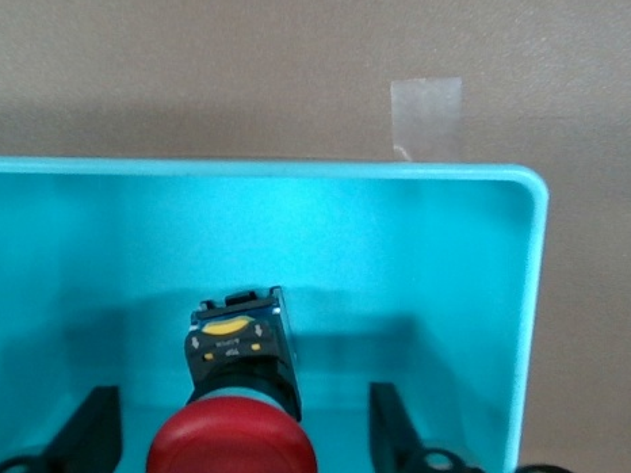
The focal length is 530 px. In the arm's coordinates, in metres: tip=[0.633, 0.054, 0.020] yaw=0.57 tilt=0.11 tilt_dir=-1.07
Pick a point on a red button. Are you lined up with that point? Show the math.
Red button: pixel (230, 458)
Spot straight below the gripper: (251, 358)
Offset right in the picture ≈ 0.001 m
Offset up in the picture ≈ 0.017 m, after correcting for the viewing angle (in raw pixels, the point is below the landing spot)
Picture right, in the arm's axes = (cos(yaw), sin(yaw)) = (cos(0.57), sin(0.57)) = (0.842, 0.540)
Picture up, in the arm's axes = (-sin(yaw), cos(yaw)) = (-0.540, 0.842)
Move = offset right × picture right + offset up × picture up = 0.001 × (0.842, 0.540) + 0.017 × (-0.540, 0.842) = (-0.008, 0.015) m
Target = tip + move = (0.633, 0.054) + (-0.008, 0.015) = (0.625, 0.069) m
Length of the move = √((-0.008)² + 0.015²) = 0.017 m
Lined up (within 0.02 m)? 0.017 < 0.02, so yes
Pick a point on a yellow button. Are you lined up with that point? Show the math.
Yellow button: pixel (218, 328)
Spot straight below the gripper: (251, 358)
Offset right in the picture ≈ -0.007 m
Offset up in the picture ≈ 0.027 m
Picture right, in the arm's axes = (cos(yaw), sin(yaw)) = (cos(0.57), sin(0.57)) = (0.842, 0.540)
Picture up, in the arm's axes = (-sin(yaw), cos(yaw)) = (-0.540, 0.842)
Move = offset right × picture right + offset up × picture up = -0.007 × (0.842, 0.540) + 0.027 × (-0.540, 0.842) = (-0.020, 0.019) m
Target = tip + move = (0.633, 0.054) + (-0.020, 0.019) = (0.613, 0.073) m
Length of the move = √((-0.020)² + 0.019²) = 0.028 m
Lined up (within 0.02 m)? 0.028 ≥ 0.02, so no
